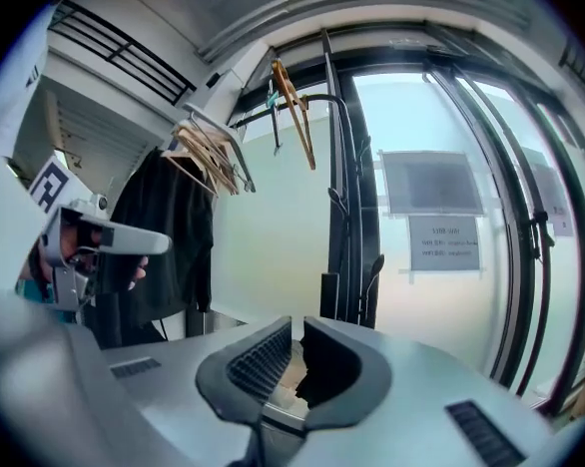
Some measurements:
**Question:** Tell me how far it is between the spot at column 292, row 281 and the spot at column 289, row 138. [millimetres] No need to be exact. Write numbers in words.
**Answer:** Eight hundred fifty-nine millimetres

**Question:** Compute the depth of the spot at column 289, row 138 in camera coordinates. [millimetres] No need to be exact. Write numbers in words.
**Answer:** Eight hundred eighty millimetres

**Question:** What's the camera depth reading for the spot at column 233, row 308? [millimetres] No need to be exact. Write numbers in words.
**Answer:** Seven hundred sixty-five millimetres

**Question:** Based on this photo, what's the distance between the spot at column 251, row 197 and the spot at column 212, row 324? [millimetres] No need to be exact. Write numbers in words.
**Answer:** Nine hundred forty-seven millimetres

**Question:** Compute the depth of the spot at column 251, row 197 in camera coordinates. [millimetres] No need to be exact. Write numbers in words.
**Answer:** Eight hundred eighty-five millimetres

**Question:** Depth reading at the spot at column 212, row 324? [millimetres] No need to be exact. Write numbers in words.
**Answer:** Nine hundred twenty-nine millimetres

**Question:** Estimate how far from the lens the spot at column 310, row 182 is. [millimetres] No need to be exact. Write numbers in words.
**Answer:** Seven hundred twenty-three millimetres

